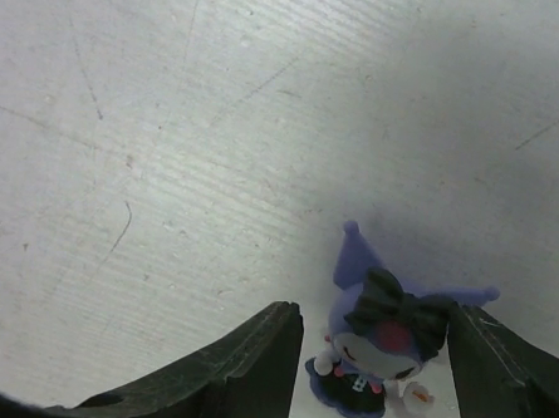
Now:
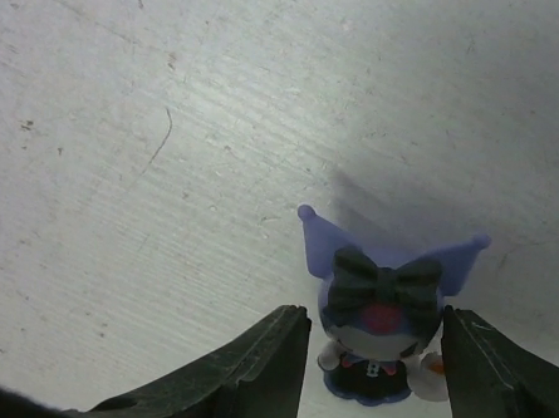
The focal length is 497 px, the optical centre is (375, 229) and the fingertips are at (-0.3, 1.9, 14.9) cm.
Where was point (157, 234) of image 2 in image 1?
[120, 314]
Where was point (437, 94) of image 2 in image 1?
[362, 174]
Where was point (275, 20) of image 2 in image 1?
[219, 123]
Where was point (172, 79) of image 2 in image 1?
[130, 176]
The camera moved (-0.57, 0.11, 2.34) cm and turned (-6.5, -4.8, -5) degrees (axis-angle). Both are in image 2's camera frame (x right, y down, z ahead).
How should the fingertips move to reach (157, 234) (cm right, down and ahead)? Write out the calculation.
Match in image 1: (120, 314)
Lens distortion: small
With the camera's turn undone = (120, 314) rotated by (6.5, 4.8, 5) degrees = (169, 235)
Parallax in x = 169 - 157 = 12 px
Pixels from centre = 169 - 375 = -206 px
Depth = (focal length * move right - pixels from centre * move ahead) / parallax = (497 * (-0.57) - (-206) * 2.34) / 12 = (-283.29 - (-482.04)) / 12 = 198.75 / 12 = 16.6 cm
Right of the camera = (x - centre x) * depth / focal length = (157 - 375) * 16.6 / 497 = -7.3 cm
Down from the camera = (y - centre y) * depth / focal length = (234 - 229) * 16.6 / 497 = 0.2 cm
Offset = (right, down, depth) - fingertips = (-7.3, 0.2, 16.6) - (-0.3, 1.9, 14.9) = (-7.0, -1.7, 1.7) cm
Between the fingers? no
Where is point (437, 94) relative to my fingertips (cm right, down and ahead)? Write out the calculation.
Match in image 1: (362, 174)
Lens distortion: small
With the camera's turn undone = (362, 174) rotated by (6.5, 4.8, 5) degrees = (411, 117)
Parallax in x = 411 - 437 = -26 px
Pixels from centre = 411 - 375 = 36 px
Depth = (focal length * move right - pixels from centre * move ahead) / parallax = (497 * (-0.57) - 36 * 2.34) / (-26) = (-283.29 - 84.24) / (-26) = -367.53 / (-26) = 14.1 cm
Right of the camera = (x - centre x) * depth / focal length = (437 - 375) * 14.1 / 497 = 1.8 cm
Down from the camera = (y - centre y) * depth / focal length = (94 - 229) * 14.1 / 497 = -3.8 cm
Offset = (right, down, depth) - fingertips = (1.8, -3.8, 14.1) - (-0.3, 1.9, 14.9) = (2.1, -5.7, -0.8) cm
Between the fingers? no
